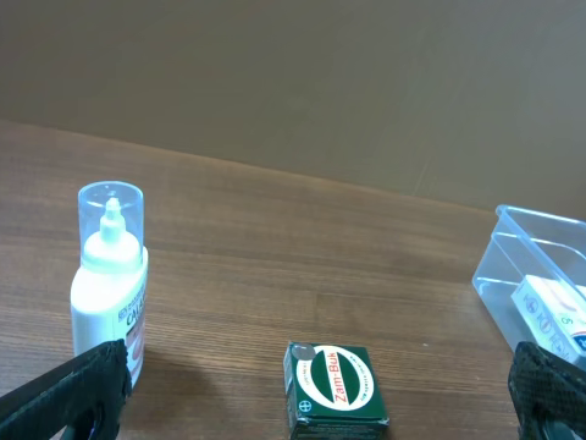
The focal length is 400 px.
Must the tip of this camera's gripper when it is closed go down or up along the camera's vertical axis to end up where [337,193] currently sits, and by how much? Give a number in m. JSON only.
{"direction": "up", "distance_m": 0.074}

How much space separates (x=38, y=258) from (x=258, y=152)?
1.086 ft

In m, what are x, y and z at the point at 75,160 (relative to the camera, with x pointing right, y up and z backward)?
(-0.272, 0.075, -0.517)

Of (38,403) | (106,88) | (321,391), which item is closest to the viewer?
(38,403)

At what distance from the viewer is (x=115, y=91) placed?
55.9 centimetres

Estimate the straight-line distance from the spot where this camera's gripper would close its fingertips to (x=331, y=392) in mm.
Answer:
182

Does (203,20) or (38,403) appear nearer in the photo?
(38,403)

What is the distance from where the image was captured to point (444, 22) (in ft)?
1.681

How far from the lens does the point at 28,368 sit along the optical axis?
0.266 meters

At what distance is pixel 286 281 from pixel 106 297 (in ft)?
0.697

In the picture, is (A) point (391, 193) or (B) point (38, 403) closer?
(B) point (38, 403)

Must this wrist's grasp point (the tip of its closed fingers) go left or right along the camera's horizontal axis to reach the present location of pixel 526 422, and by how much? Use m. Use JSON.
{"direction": "right", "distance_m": 0.046}

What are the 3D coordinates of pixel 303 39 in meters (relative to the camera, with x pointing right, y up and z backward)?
(0.015, 0.239, -0.526)

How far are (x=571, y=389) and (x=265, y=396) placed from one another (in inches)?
9.50

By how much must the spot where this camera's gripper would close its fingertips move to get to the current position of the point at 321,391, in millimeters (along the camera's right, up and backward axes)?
(13, -78, -162)

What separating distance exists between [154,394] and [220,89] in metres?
0.415

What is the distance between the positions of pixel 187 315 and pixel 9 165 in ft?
1.012

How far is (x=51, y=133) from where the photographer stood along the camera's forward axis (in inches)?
22.32

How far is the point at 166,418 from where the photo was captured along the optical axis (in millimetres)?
254

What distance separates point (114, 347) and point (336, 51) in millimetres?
519

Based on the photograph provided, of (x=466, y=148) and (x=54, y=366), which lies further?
(x=466, y=148)

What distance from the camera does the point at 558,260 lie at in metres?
0.448

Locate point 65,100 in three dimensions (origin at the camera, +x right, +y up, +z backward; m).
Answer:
(-0.311, 0.163, -0.565)

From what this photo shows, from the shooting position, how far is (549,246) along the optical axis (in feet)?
1.442

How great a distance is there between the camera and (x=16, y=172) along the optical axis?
46.4 centimetres

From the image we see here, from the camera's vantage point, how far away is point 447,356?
34.8 centimetres

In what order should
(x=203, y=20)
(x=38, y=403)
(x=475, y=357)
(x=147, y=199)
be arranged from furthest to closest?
(x=203, y=20), (x=147, y=199), (x=475, y=357), (x=38, y=403)
